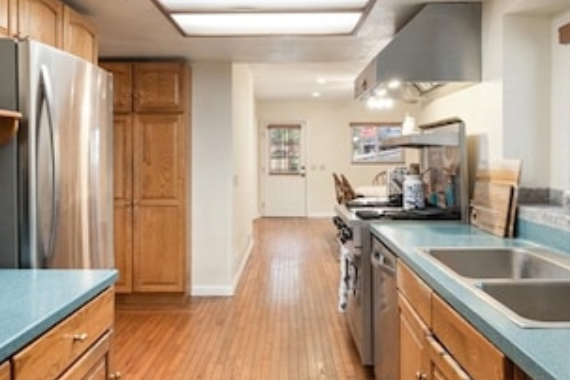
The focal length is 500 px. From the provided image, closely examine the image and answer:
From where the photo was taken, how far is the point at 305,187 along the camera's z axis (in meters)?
10.1

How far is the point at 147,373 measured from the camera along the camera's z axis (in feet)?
10.2

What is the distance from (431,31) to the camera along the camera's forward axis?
2.87m

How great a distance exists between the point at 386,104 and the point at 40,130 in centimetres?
346

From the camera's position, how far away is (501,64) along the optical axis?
8.76ft

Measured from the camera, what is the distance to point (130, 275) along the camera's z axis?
442 cm

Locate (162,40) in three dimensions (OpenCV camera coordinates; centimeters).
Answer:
(-91, -113, 364)

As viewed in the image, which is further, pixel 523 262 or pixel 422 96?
pixel 422 96

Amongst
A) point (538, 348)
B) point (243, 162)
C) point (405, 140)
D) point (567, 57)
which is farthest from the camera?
point (243, 162)

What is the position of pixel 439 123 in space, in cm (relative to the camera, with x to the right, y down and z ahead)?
(108, -48, 349)

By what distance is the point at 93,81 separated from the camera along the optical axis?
2.28 m

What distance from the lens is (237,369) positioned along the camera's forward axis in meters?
3.16

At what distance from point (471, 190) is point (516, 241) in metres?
0.74

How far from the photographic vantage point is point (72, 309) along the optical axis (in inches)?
57.2

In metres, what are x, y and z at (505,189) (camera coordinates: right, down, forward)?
(1.13, -0.01, 2.60)

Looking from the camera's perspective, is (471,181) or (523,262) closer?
(523,262)

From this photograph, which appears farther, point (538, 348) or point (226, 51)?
point (226, 51)

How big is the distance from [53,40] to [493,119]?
2418 millimetres

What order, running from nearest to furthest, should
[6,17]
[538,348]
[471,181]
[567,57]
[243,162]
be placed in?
[538,348] < [6,17] < [567,57] < [471,181] < [243,162]

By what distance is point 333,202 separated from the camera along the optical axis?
33.1ft

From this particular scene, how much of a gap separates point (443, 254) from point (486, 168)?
0.95 m

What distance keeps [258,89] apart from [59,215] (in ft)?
21.1

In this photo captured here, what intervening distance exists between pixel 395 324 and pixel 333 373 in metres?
0.85
